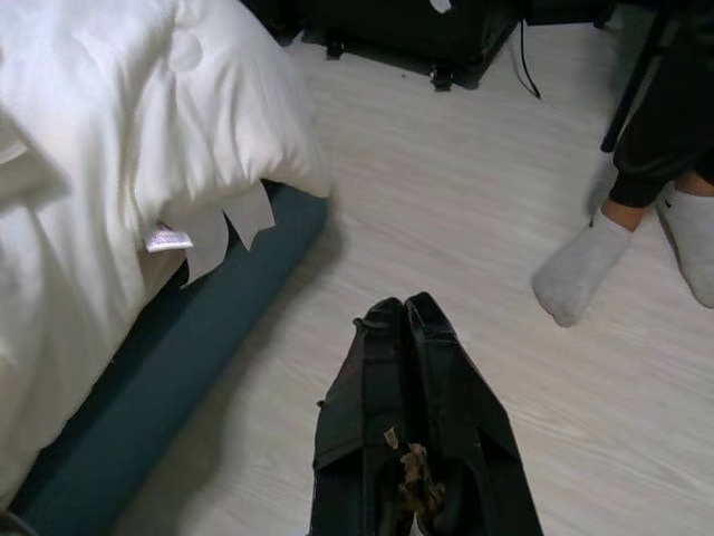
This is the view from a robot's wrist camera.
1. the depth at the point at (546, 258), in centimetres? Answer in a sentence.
The distance from the camera to the point at (546, 258) comes out to 76.3 centimeters.
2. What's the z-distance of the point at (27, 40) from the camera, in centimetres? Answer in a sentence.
In this image, the depth of the point at (27, 40) is roughly 30.6 centimeters.
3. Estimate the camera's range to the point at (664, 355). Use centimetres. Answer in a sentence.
In camera coordinates, the point at (664, 355) has a depth of 65.5 centimeters.
